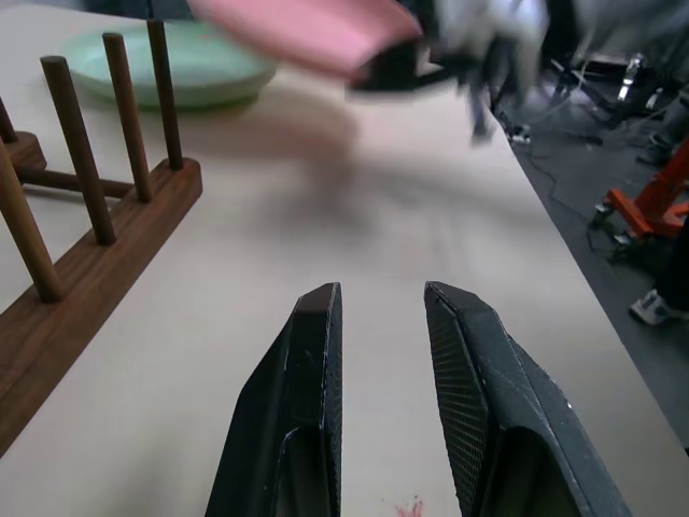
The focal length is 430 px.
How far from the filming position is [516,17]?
0.210 meters

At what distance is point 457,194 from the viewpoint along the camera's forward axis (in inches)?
11.94

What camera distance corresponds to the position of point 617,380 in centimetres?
19.3

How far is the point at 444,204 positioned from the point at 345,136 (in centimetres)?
11.4

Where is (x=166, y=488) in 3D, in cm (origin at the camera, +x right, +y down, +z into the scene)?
(-5.6, 7.2, 13.2)

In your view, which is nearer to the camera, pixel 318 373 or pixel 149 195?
pixel 318 373

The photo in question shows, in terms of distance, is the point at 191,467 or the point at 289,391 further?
the point at 191,467

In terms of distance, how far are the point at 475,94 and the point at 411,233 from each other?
0.093 metres

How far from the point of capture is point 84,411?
14.8cm

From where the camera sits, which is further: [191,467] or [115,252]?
[115,252]

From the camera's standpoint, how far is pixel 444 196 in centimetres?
30.0

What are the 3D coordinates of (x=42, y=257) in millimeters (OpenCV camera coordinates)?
(-113, -1, 157)

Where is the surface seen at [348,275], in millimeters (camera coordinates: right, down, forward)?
(2, 8, 221)

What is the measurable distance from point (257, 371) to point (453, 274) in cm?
17.9

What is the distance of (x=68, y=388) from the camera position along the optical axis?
15.4 cm

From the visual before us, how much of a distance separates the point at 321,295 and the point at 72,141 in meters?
0.141

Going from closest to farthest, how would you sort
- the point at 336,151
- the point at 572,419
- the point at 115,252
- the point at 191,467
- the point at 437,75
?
the point at 572,419, the point at 191,467, the point at 115,252, the point at 437,75, the point at 336,151

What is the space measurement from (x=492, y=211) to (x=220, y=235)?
0.181 meters

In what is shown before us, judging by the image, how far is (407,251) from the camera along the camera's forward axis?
245 mm

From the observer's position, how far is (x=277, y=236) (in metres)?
0.239

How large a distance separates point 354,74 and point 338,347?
0.203 meters

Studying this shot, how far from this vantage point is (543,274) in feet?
0.804

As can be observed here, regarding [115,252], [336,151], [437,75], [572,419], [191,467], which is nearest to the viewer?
[572,419]
